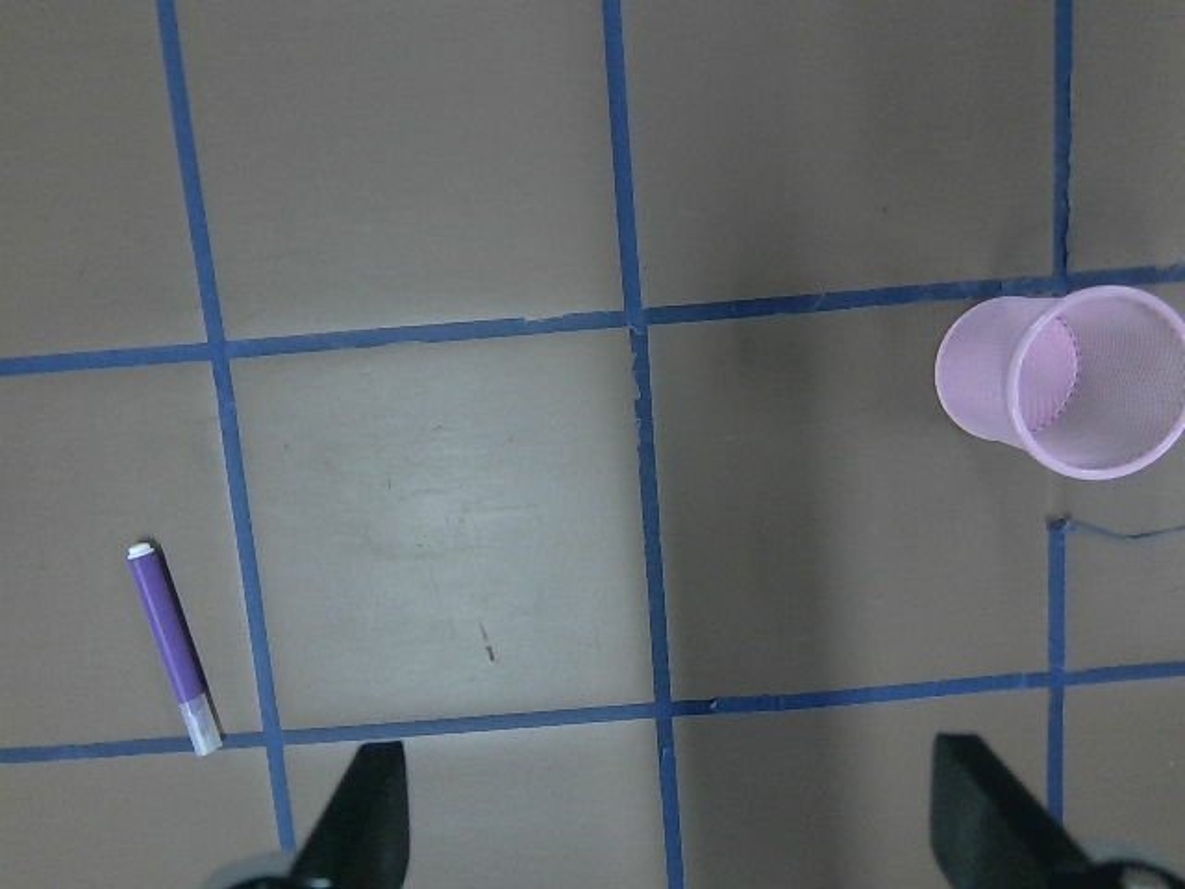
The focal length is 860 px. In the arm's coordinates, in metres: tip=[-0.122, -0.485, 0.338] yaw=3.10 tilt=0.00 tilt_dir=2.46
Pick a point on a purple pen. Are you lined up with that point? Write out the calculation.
Purple pen: pixel (158, 597)
Going straight down, the gripper lands at: (621, 477)
Gap right in the picture ≈ -0.274 m
Gap up in the picture ≈ -0.062 m
Picture right, in the arm's axes = (cos(yaw), sin(yaw)) = (cos(3.10), sin(3.10)) = (-0.999, 0.042)
Picture up, in the arm's axes = (-sin(yaw), cos(yaw)) = (-0.042, -0.999)
Move = gap right · picture right + gap up · picture up = -0.274 · (-0.999, 0.042) + (-0.062) · (-0.042, -0.999) = (0.276, 0.050) m
Goal = tip + move = (-0.122, -0.485) + (0.276, 0.050) = (0.154, -0.435) m
Length of the move = √(0.276² + 0.050²) = 0.280 m
Lined up (within 0.02 m)? 0.280 ≥ 0.02, so no
